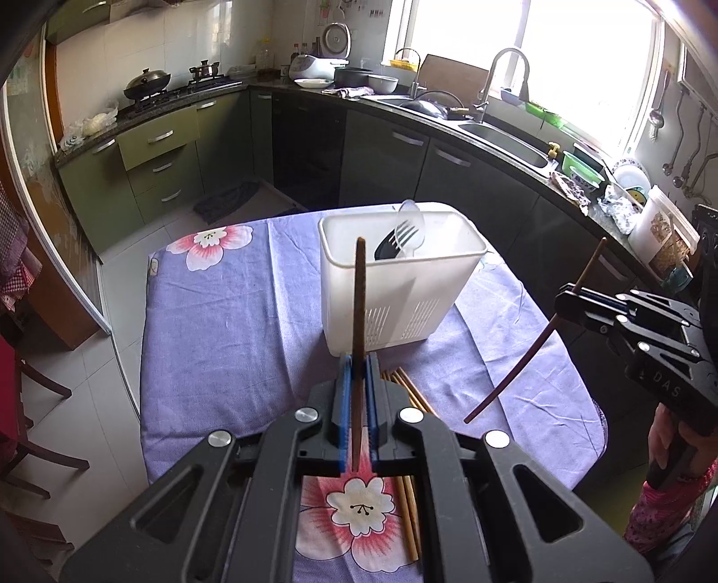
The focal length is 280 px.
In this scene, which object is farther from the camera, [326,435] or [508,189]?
[508,189]

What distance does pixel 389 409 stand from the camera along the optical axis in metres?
0.086

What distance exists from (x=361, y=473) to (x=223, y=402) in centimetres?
16.6

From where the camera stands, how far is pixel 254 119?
4.729ft

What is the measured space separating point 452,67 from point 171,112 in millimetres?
1521

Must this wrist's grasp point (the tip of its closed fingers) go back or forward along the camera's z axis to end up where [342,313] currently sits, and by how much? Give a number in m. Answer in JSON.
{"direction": "forward", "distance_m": 0.115}

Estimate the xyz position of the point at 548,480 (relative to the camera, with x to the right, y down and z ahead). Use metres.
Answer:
(0.050, 0.049, 0.046)

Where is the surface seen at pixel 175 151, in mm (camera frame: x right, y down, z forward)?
(-1085, -855, 1222)

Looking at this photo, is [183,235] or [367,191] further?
[183,235]

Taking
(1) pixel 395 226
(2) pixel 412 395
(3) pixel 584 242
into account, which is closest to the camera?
(1) pixel 395 226

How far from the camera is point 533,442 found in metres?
0.262

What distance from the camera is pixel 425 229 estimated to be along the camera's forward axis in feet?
0.872

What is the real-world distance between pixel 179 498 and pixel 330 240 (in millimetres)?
222

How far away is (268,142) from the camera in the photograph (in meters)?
1.481

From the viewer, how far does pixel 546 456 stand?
248mm

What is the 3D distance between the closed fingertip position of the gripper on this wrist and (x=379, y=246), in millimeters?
154

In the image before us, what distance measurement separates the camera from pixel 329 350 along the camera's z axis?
1.028ft

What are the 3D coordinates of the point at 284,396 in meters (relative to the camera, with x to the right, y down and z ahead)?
(-0.079, 0.112, 0.281)

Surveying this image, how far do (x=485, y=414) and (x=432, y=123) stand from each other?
903 millimetres

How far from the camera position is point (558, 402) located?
0.979 feet

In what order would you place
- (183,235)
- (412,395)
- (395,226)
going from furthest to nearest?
(183,235) > (412,395) > (395,226)

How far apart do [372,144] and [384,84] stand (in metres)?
0.431

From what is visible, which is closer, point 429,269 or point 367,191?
point 429,269

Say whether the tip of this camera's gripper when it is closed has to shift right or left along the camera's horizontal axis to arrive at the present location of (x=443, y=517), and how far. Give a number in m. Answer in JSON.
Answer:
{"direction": "right", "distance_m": 0.019}

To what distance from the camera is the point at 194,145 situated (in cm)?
130.2

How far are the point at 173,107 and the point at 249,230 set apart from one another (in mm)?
1379

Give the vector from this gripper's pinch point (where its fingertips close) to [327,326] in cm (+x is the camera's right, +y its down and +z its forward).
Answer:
(-3.0, -0.1, 15.2)
